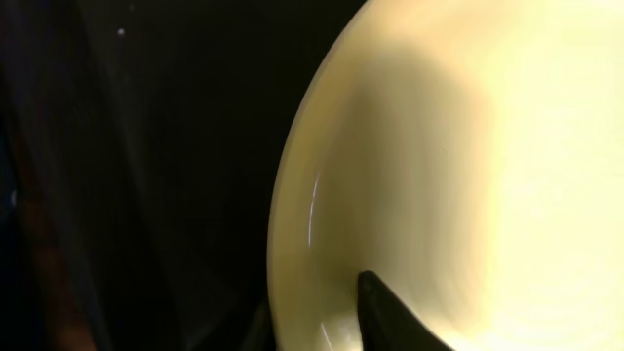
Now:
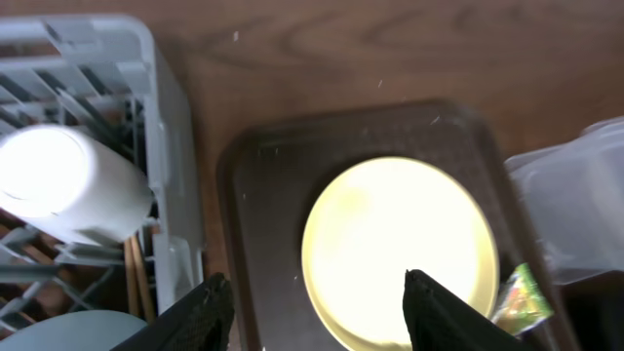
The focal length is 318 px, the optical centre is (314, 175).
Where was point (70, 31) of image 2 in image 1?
out of view
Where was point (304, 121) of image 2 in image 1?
out of view
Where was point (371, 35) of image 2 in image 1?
out of view
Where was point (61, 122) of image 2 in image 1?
out of view
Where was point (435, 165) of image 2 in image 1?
out of view
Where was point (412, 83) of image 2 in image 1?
out of view
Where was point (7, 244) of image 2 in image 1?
out of view
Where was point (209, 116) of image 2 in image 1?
out of view
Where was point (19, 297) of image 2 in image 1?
out of view
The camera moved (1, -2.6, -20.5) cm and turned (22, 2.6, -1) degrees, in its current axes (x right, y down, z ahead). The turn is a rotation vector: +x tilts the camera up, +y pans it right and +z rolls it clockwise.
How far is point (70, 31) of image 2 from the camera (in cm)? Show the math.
In image 1: out of view, so can't triangulate
Depth: about 22.5 cm
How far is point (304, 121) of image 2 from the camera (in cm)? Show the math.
In image 1: out of view, so can't triangulate
Depth: about 32.8 cm
